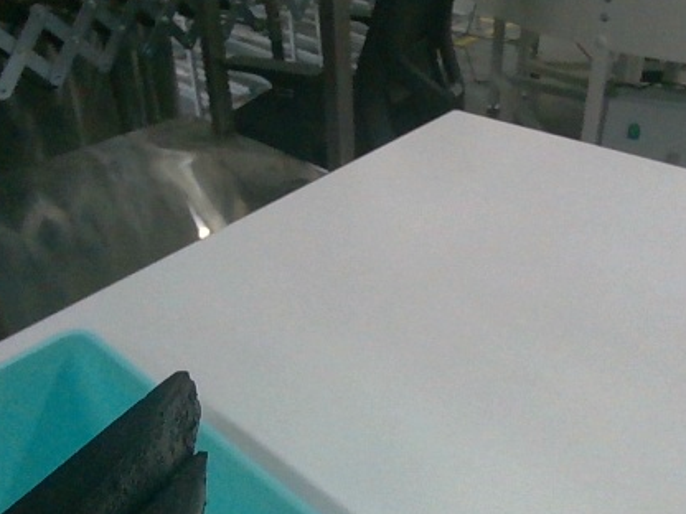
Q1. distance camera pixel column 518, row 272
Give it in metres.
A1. Approximately 0.58 metres.

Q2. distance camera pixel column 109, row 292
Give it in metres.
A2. Approximately 0.58 metres.

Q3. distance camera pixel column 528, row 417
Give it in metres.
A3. Approximately 0.43 metres.

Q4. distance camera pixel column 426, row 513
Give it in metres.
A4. Approximately 0.37 metres.

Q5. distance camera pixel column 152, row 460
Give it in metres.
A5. Approximately 0.09 metres.

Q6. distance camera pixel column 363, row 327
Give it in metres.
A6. Approximately 0.52 metres.

